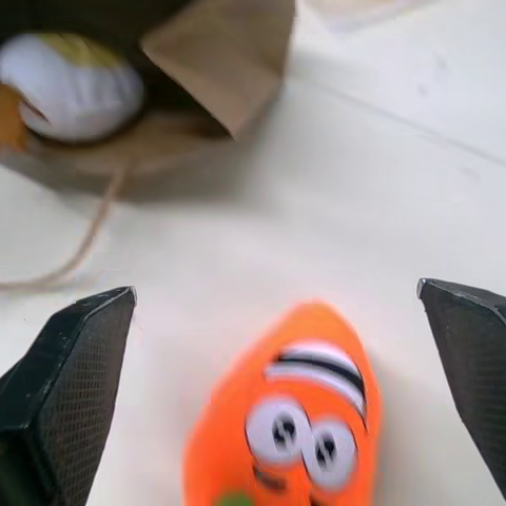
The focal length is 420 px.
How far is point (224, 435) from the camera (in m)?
0.14
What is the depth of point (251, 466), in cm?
12.9
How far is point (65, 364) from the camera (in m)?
0.07
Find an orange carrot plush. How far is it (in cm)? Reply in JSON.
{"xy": [288, 431], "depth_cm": 13.1}
